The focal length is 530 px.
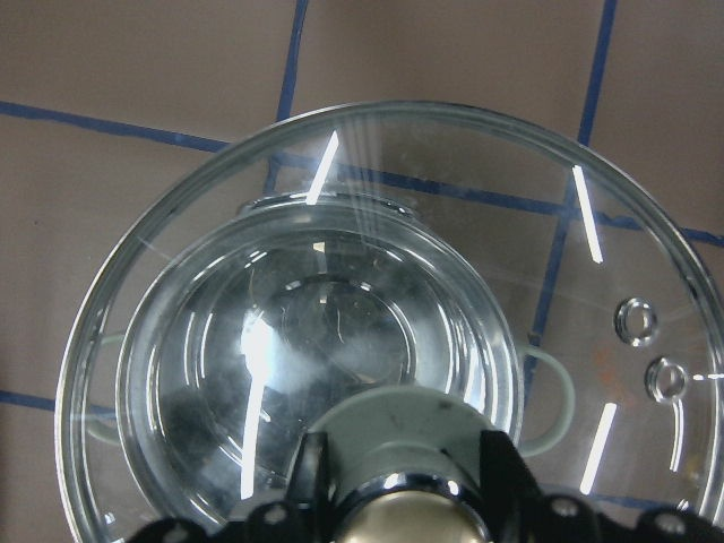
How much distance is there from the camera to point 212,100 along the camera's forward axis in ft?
1.38

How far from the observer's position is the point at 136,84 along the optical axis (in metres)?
0.42

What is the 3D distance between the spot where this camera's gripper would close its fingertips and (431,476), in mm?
30

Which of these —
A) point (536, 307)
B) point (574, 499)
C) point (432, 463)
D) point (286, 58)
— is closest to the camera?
point (574, 499)

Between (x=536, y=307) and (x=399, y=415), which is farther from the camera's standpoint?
(x=536, y=307)

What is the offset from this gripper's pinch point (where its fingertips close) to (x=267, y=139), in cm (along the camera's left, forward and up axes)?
(4.6, 2.4, 10.4)

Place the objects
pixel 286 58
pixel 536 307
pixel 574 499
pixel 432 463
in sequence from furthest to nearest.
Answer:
pixel 536 307
pixel 286 58
pixel 432 463
pixel 574 499

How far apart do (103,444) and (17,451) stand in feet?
1.10

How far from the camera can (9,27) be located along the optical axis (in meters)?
0.41

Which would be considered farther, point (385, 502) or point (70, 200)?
point (70, 200)

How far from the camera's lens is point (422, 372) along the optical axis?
305mm

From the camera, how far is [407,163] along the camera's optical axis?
1.392 feet

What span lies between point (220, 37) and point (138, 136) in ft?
0.33

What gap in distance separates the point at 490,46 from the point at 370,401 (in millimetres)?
352

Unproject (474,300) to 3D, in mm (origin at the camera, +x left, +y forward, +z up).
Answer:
(-60, 287, -16)

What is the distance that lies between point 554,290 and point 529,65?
7.26 inches

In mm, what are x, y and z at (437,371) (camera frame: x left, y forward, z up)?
(-42, 305, -58)

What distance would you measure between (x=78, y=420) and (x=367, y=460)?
4.57 inches

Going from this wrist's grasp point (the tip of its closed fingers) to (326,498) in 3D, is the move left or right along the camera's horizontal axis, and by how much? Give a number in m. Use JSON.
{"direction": "left", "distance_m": 0.022}

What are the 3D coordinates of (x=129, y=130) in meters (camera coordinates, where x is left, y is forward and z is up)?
(0.188, 0.421, 0.113)

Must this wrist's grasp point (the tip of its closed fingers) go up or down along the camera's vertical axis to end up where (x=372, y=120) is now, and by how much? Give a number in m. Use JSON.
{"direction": "up", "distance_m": 0.112}

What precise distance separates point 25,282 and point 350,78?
315 millimetres

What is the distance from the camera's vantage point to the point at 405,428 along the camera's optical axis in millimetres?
150

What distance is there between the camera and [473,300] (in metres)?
0.29

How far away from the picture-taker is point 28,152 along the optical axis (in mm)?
423

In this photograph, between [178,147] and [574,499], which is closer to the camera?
[574,499]

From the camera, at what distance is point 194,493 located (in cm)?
23.1
